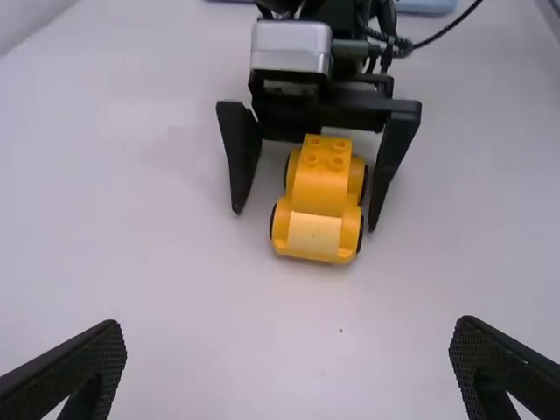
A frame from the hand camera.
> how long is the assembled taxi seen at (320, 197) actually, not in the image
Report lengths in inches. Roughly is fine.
3
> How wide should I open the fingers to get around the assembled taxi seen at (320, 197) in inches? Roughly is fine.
2
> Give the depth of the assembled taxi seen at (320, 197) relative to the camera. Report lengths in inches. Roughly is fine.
8
